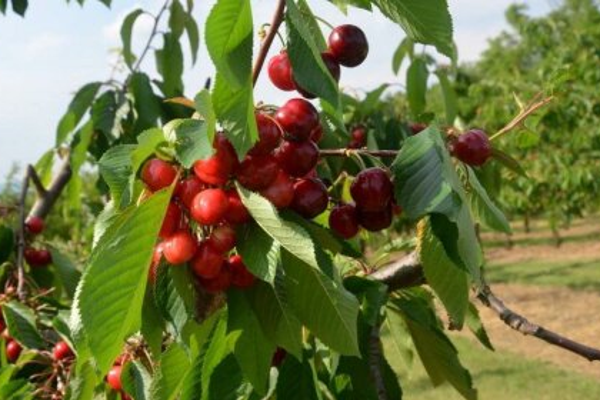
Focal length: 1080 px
object width the dark red cherry at (x=297, y=157): 0.9 inches
farther target (the dark red cherry at (x=297, y=157), the cherry cluster at (x=33, y=252)): The cherry cluster
range the cherry cluster at (x=33, y=252) to the twig at (x=357, y=152): 26.7 inches
the cherry cluster at (x=33, y=252) size along longest axis: 2.2 inches
the red cherry at (x=217, y=163) camera range: 20.7 inches
the red cherry at (x=217, y=163) width: 0.9 inches
